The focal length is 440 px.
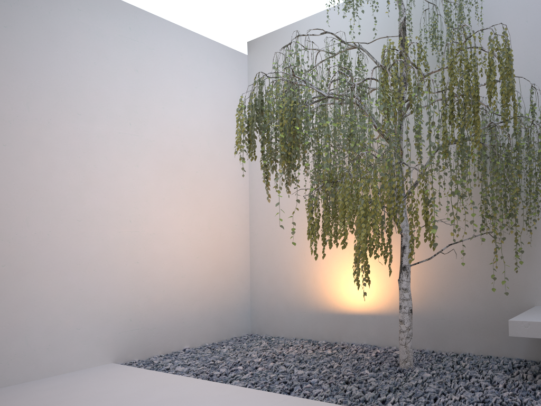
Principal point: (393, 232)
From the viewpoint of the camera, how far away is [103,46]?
384 cm

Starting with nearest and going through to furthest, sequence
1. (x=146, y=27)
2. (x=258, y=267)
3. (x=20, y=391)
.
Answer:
(x=20, y=391) < (x=146, y=27) < (x=258, y=267)

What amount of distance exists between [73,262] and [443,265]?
302 centimetres

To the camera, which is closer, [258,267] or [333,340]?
[333,340]

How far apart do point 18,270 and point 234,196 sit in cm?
205

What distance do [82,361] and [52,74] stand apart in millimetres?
2303

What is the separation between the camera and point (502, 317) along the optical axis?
11.6 ft

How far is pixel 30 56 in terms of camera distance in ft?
11.1

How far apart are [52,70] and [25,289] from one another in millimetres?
1717

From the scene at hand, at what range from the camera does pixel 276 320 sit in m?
4.85

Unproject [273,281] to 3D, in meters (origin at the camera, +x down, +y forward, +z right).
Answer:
(0.53, 4.88, -1.33)

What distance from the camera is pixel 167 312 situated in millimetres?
4231

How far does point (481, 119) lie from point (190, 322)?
11.0 ft

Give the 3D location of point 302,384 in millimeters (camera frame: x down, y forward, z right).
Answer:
(1039, 3048, -616)

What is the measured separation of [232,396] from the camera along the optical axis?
2743mm

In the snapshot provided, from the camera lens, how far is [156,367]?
3.68m

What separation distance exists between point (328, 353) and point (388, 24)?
305 cm

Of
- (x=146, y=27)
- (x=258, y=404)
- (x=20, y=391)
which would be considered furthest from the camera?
(x=146, y=27)

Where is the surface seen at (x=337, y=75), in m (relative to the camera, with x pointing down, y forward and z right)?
(-0.95, 2.69, -0.37)

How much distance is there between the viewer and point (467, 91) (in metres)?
2.42

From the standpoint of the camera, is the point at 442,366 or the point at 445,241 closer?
the point at 442,366

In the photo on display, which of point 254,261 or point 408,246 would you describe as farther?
point 254,261

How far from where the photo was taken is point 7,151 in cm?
325
